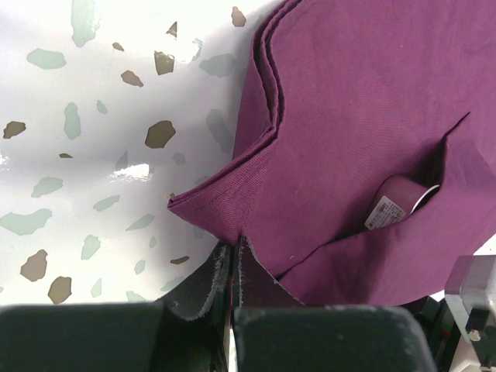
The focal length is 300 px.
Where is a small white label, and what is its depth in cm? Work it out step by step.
Pixel: (386, 213)
Edge pixels: (377, 228), (395, 203)
Size in pixels = √((395 - 377)² + (228 - 203)²) = 31 px
True size ≈ 3.2 cm
Depth = focal length · true size / size in pixels = 300 · 3.2 / 31 = 31.0 cm
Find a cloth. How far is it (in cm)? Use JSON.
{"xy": [360, 88], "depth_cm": 24.0}
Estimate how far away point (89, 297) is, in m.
0.194
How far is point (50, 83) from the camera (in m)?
0.136
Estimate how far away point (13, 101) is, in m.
0.132
